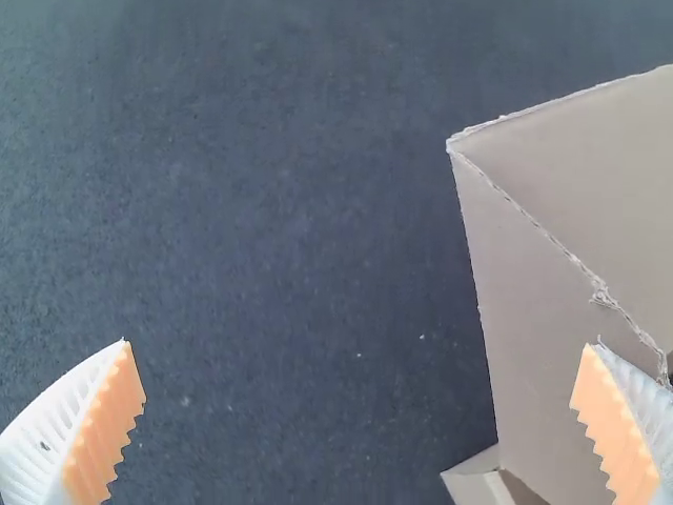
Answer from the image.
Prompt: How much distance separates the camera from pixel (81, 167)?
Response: 32.6 cm

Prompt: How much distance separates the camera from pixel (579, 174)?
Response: 16.5 cm

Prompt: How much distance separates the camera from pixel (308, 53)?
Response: 36.9 cm

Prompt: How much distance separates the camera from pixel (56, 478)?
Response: 8.0 cm

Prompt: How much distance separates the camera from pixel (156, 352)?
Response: 29.0 cm

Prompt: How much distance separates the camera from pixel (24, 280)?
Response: 29.6 cm

